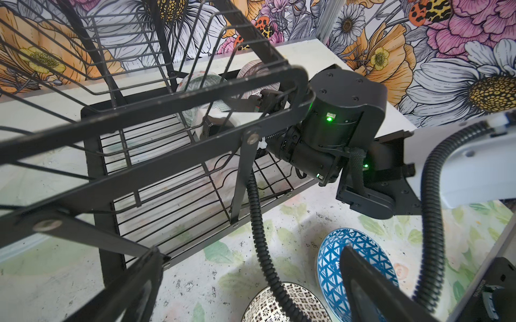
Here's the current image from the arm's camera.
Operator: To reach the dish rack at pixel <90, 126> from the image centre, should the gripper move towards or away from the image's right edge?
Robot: away from
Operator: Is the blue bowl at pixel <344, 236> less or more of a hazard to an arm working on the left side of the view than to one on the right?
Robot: less
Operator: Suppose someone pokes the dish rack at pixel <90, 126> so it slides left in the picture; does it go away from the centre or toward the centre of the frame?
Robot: away from the centre
